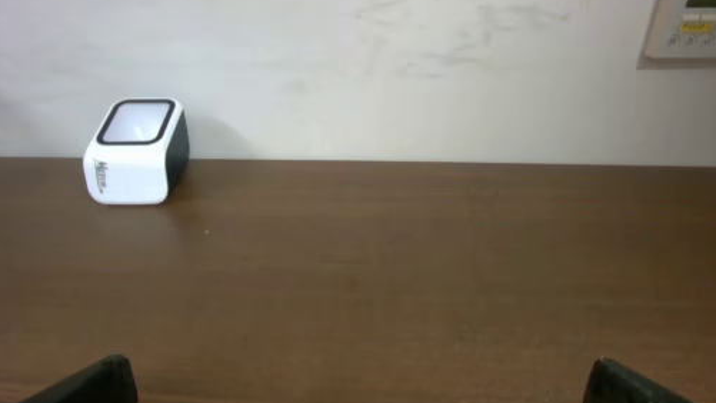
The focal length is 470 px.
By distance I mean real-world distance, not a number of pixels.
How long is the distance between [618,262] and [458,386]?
0.225 m

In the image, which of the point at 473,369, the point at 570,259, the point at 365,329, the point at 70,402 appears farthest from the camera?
the point at 570,259

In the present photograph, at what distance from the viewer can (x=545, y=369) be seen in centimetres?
31.4

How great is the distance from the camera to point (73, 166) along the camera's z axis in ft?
2.038

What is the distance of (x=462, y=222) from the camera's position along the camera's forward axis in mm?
490

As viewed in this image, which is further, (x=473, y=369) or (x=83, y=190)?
(x=83, y=190)

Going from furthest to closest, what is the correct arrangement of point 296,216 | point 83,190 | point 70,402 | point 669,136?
point 669,136 → point 83,190 → point 296,216 → point 70,402

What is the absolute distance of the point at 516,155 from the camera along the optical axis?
62.5cm

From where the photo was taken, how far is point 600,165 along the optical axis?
62.6cm

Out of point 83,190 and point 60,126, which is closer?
point 83,190

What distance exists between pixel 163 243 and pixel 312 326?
0.193 m

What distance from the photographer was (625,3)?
20.80 inches

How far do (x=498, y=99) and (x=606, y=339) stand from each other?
34.1 centimetres

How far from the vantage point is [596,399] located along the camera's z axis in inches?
3.55

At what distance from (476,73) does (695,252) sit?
303 millimetres

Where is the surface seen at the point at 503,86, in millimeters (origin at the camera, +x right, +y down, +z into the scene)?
(182, -143, 581)

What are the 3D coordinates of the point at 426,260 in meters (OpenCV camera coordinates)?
(0.063, 0.055, 0.428)

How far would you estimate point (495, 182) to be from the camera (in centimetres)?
57.7

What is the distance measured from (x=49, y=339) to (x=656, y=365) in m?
0.436

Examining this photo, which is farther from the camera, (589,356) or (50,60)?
(50,60)

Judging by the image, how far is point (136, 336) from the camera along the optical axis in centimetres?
34.1

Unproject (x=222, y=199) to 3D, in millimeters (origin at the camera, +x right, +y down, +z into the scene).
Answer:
(-157, -2, 536)

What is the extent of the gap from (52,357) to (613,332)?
1.341 feet
